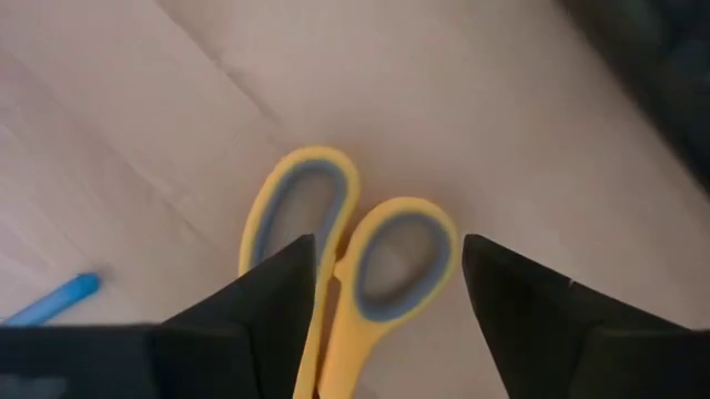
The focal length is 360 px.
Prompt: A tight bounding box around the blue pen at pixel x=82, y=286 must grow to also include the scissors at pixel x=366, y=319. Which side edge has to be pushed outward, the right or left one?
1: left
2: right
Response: 2: right

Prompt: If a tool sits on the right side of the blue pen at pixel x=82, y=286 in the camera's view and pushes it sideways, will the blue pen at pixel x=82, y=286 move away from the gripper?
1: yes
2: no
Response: 1: yes

